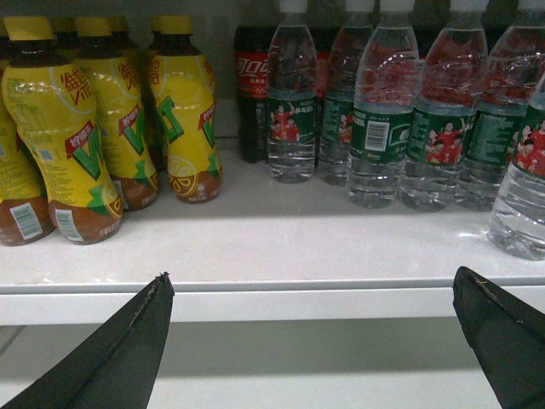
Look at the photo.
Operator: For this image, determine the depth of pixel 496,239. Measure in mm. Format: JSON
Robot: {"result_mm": 343}
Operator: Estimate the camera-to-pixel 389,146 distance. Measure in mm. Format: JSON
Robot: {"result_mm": 365}
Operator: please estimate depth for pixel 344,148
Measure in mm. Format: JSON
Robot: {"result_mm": 432}
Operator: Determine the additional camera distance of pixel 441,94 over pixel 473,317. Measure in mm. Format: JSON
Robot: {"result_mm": 246}
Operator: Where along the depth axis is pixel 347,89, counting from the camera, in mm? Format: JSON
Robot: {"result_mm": 396}
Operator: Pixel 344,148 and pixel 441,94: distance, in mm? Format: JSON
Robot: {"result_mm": 129}
